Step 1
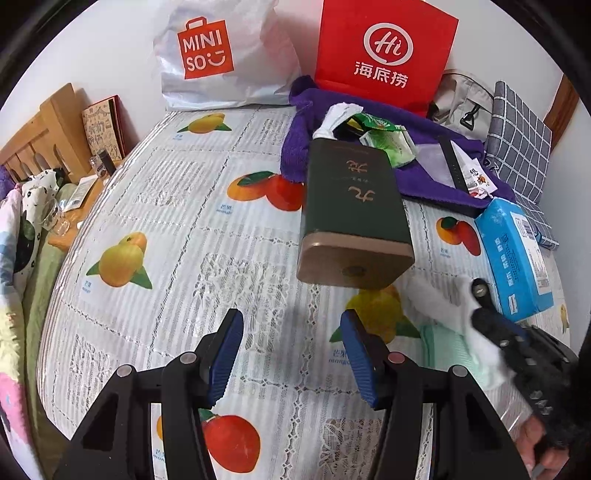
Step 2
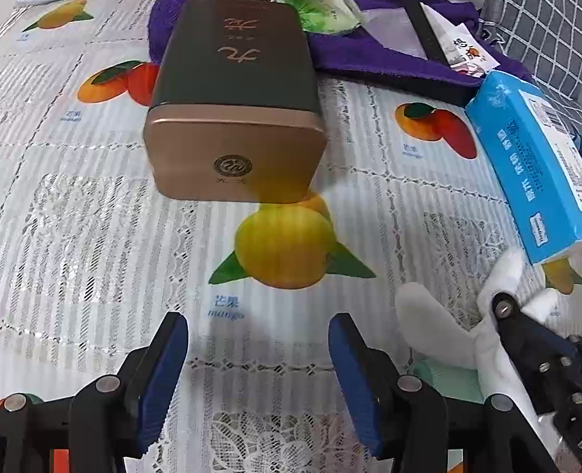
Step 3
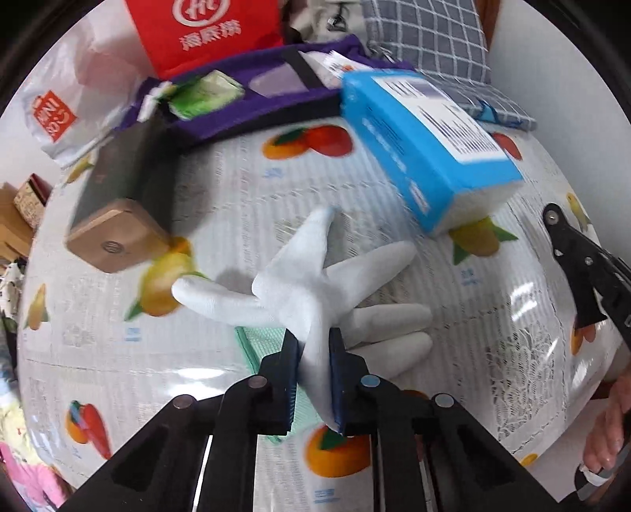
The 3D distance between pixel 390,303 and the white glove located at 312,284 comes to 5.4 centimetres.
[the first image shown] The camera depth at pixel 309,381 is 15.1 centimetres.
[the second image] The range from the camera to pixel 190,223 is 16.9 centimetres.
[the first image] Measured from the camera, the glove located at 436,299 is 17.5 centimetres away.
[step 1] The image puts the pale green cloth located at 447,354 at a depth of 15.5 centimetres.
